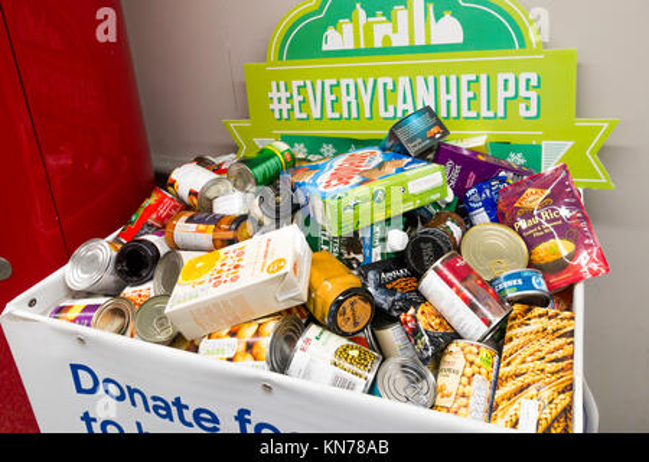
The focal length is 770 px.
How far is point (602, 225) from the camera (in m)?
1.055
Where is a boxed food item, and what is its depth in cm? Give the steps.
Location: (365, 188)
Edges: (296, 195), (444, 179)
Apparent size = sqrt((444 - 296)**2 + (195 - 179)**2) = 149 px
True size ~ 17.2 cm
Depth = focal length * true size / apparent size = 770 * 17.2 / 149 = 88.9 cm
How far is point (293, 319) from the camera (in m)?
0.804
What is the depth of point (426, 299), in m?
0.818
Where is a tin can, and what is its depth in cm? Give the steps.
Location: (258, 341)
Edges: (199, 354), (303, 329)
Apparent size = sqrt((303 - 199)**2 + (354 - 329)**2) = 107 px
True size ~ 10.8 cm
Depth = focal length * true size / apparent size = 770 * 10.8 / 107 = 77.7 cm
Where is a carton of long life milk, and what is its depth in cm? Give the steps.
Location: (241, 283)
Edges: (168, 316), (310, 250)
Apparent size = sqrt((310 - 168)**2 + (316 - 250)**2) = 157 px
True size ~ 16.1 cm
Depth = focal length * true size / apparent size = 770 * 16.1 / 157 = 79.0 cm
